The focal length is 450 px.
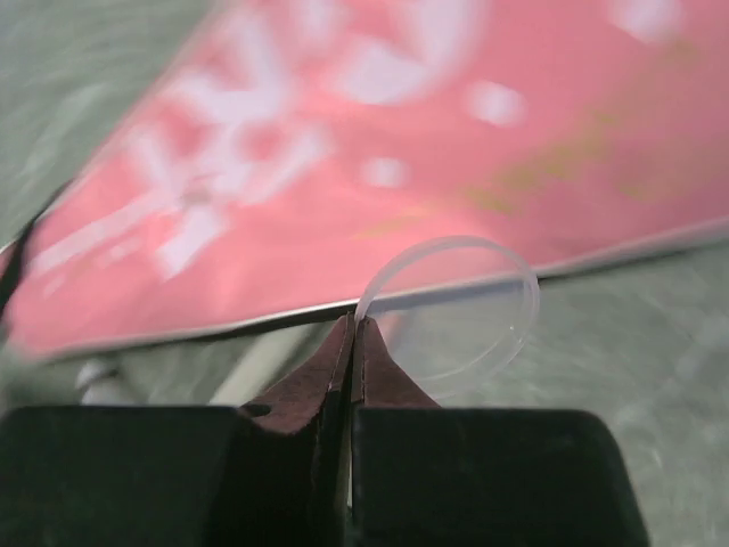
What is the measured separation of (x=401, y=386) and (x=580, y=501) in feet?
0.193

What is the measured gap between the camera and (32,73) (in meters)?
0.379

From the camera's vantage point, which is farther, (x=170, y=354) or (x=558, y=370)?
(x=170, y=354)

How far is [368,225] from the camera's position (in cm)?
25.4

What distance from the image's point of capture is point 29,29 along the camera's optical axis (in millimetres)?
370

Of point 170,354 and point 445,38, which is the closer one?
point 445,38

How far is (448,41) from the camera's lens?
21.7 cm

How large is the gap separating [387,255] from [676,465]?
200 mm

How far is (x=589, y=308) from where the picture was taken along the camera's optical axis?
0.819ft

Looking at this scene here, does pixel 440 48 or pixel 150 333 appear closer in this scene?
pixel 440 48

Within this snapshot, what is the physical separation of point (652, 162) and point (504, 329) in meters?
0.107

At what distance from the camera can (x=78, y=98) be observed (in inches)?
14.39

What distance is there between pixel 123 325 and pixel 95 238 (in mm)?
75

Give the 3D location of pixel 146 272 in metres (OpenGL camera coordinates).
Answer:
(-0.177, -0.001, -0.347)

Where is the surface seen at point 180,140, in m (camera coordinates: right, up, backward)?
(-0.136, 0.092, -0.314)

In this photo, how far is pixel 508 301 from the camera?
0.166 meters

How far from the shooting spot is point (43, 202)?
407 mm

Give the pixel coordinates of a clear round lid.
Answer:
(456, 302)
